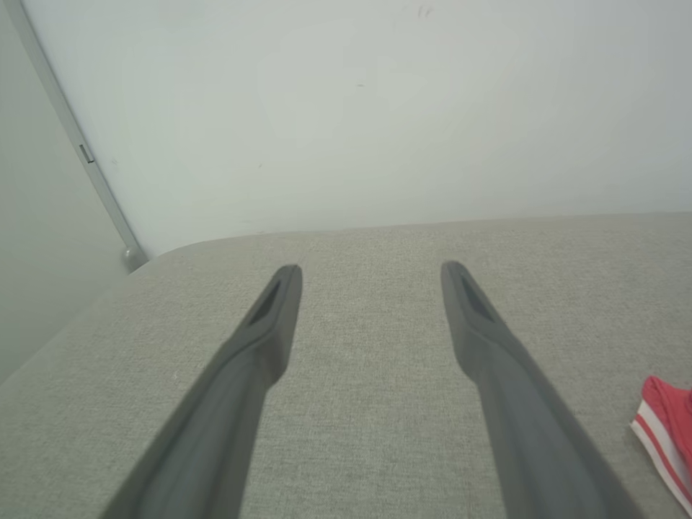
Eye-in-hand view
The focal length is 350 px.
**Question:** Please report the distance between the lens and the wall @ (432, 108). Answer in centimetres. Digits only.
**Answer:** 55.4

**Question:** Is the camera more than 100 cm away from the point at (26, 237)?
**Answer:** No

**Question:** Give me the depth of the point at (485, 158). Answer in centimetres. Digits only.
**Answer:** 57.2

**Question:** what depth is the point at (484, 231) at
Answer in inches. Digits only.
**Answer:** 16.0

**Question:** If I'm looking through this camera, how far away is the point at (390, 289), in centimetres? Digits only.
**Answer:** 33.0

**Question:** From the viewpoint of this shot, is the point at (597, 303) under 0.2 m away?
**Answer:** No

